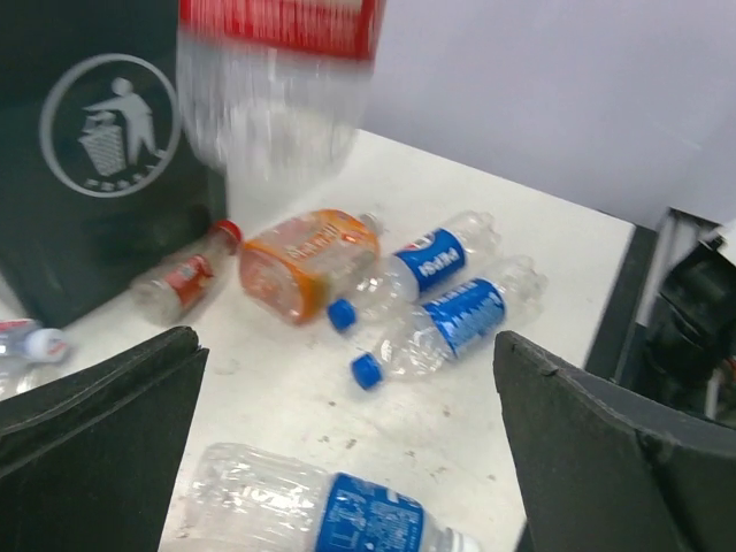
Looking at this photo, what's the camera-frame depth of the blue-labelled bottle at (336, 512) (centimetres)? 33.8
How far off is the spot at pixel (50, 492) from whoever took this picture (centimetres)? 7.7
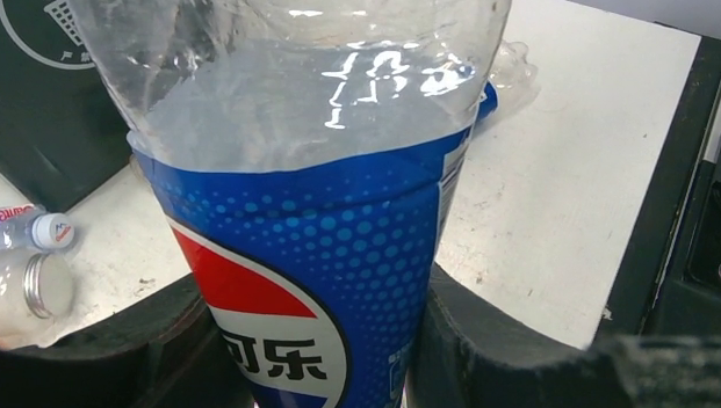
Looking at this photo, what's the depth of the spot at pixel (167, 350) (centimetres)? 7.3
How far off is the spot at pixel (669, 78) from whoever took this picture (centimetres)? 56.2
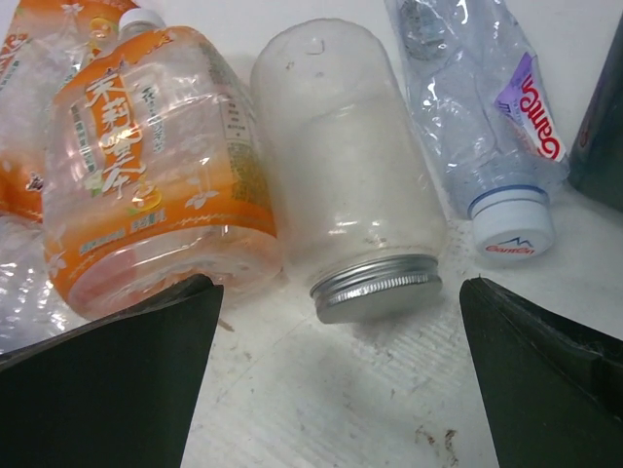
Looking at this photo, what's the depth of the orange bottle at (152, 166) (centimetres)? 19.6
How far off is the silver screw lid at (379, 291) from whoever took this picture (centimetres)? 15.4
